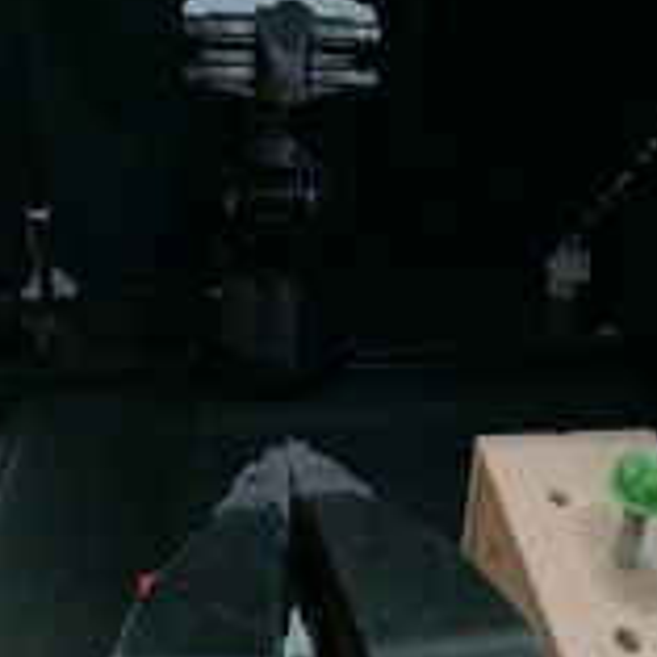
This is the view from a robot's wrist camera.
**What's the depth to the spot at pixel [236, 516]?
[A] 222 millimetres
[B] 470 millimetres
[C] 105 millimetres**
C

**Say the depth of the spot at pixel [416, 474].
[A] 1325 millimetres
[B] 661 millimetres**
B

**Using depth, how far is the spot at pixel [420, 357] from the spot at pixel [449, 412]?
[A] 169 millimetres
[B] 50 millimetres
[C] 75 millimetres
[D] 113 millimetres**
C

